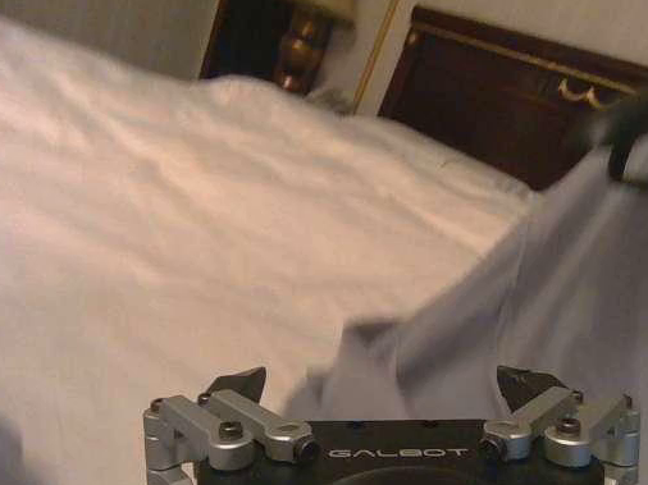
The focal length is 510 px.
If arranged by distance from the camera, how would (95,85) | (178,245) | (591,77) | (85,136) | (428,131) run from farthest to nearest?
1. (428,131)
2. (591,77)
3. (95,85)
4. (85,136)
5. (178,245)

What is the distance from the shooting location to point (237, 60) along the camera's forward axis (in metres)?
3.622

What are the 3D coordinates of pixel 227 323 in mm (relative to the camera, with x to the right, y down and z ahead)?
(-77, 65, 409)

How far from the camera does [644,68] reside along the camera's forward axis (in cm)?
165.6

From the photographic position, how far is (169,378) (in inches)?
12.75

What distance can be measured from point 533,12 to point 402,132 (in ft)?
2.315

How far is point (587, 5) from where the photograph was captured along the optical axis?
1849 mm

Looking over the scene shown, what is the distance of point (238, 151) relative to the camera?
99.5 centimetres

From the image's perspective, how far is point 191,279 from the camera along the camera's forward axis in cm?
45.6

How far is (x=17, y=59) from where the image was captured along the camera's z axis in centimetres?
97.8

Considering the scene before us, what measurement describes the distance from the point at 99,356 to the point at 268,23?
142.75 inches

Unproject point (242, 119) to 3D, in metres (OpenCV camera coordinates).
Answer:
(-0.215, -0.328, 1.378)

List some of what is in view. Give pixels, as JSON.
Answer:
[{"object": "clothes", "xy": [608, 292]}]

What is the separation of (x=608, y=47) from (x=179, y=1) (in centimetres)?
274.9

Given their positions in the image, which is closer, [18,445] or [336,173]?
[18,445]

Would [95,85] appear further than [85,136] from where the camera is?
Yes

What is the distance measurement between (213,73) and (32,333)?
358.5 cm

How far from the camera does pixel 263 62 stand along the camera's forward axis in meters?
3.634
